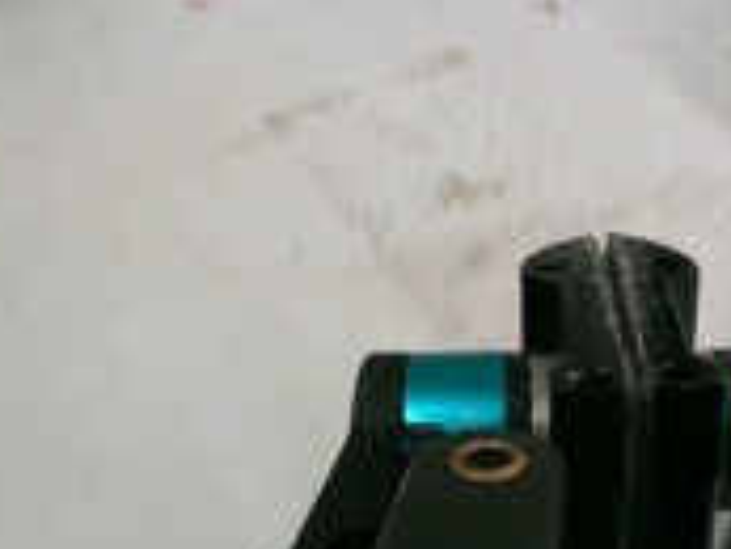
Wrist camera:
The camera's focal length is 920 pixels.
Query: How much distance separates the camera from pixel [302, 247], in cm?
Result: ~27.4 centimeters.
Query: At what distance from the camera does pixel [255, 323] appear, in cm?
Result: ~25.4 centimeters.
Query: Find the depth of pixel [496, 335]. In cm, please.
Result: ~23.8 centimeters.
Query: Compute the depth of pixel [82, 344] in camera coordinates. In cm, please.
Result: ~25.8 centimeters.
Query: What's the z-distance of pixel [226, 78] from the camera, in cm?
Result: ~34.5 centimeters.
